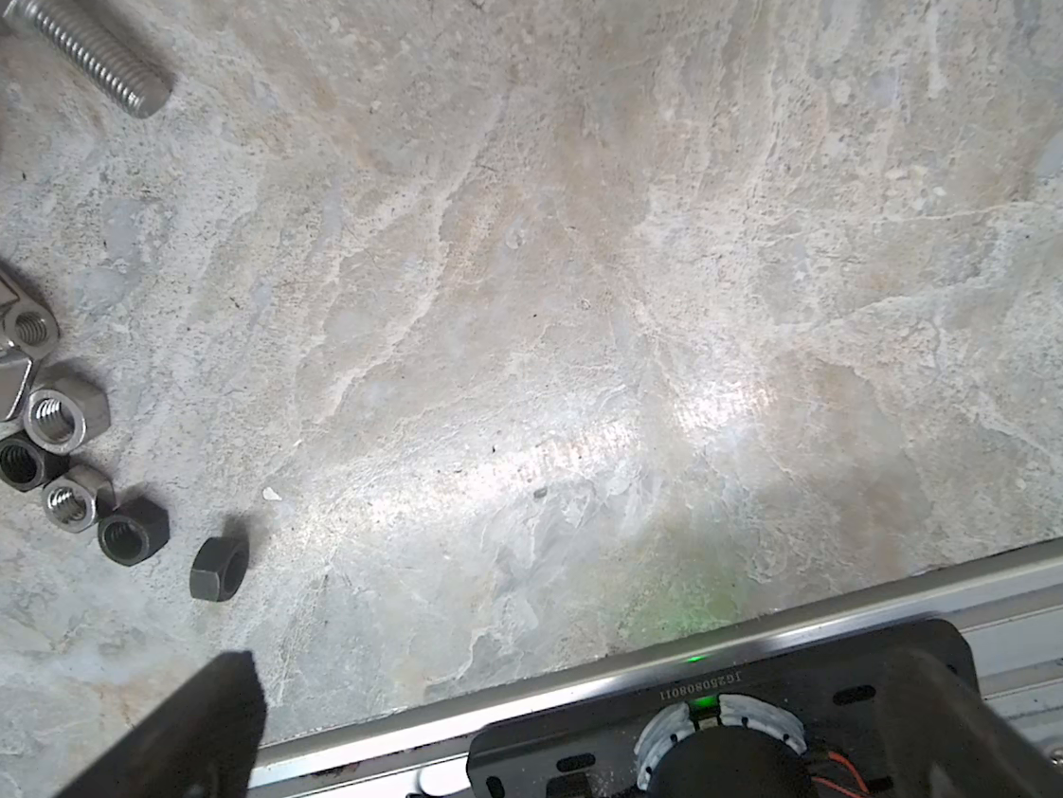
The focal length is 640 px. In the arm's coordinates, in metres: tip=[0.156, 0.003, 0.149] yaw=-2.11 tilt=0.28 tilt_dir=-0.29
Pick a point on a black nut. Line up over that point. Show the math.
Black nut: at (135, 533)
Going straight down, the gripper lands at: (587, 394)
Offset right in the picture ≈ -0.176 m
Offset up in the picture ≈ -0.053 m
Picture right, in the arm's axes = (cos(yaw), sin(yaw)) = (cos(-2.11), sin(-2.11)) = (-0.513, -0.858)
Picture up, in the arm's axes = (-sin(yaw), cos(yaw)) = (0.858, -0.513)
Move = offset right · picture right + offset up · picture up = -0.176 · (-0.513, -0.858) + (-0.053) · (0.858, -0.513) = (0.045, 0.178) m
New position = tip + move = (0.156, 0.003) + (0.045, 0.178) = (0.201, 0.181) m
Distance to move = √(0.045² + 0.178²) = 0.184 m
Lined up before the move (within 0.02 m)? 0.184 ≥ 0.02, so no
